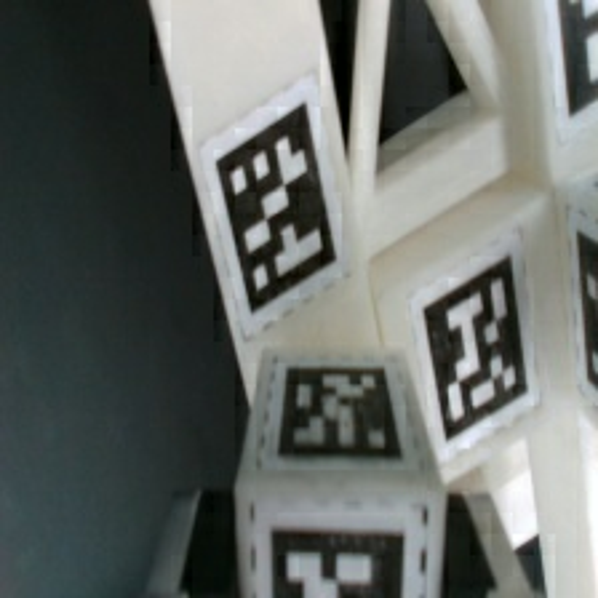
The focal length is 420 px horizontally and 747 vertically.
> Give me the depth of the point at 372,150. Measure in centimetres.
10.0
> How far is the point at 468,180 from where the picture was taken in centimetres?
10.2
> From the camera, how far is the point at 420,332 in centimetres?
9.9
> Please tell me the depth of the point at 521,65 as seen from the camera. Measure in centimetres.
9.6
